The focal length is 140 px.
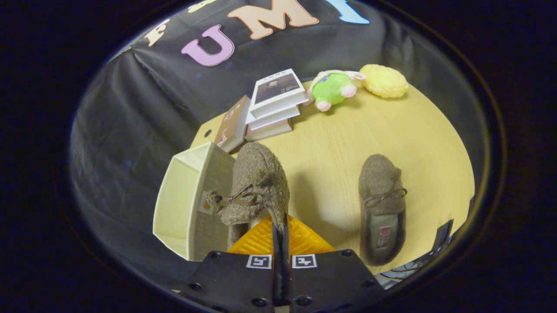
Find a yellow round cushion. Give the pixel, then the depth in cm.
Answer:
(384, 80), 28.0 cm

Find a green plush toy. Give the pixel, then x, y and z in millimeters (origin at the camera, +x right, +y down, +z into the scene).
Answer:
[333,89], at (143, -234, 333)

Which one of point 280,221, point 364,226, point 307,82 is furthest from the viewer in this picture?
point 307,82

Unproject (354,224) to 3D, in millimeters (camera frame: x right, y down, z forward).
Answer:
(142, 140, 228)

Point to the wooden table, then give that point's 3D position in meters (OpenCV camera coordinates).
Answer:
(339, 139), at (0.146, -0.066, 0.339)

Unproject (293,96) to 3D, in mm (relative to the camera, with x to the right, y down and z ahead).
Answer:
(32, -202, 345)

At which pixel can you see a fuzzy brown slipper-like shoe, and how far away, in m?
(256, 182), 0.134 m

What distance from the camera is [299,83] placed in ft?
1.204

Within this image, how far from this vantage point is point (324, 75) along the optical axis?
0.339 m

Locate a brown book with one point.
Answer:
[233, 124]

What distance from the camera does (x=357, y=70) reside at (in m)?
0.531

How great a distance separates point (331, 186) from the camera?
0.289 m

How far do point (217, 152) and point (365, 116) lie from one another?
0.396m

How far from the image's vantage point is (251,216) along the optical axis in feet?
0.412

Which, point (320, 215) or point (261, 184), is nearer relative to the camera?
point (261, 184)

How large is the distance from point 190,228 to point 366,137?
427mm

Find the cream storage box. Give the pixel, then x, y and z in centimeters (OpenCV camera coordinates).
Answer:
[182, 208], at (-29.1, 15.8, 32.4)

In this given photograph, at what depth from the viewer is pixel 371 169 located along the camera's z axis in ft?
0.700

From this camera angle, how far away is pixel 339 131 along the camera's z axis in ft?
1.156

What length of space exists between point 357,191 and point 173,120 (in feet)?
3.713

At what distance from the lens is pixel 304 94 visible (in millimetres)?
348

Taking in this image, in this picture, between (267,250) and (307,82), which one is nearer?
(267,250)

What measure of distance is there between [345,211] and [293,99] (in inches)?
13.41
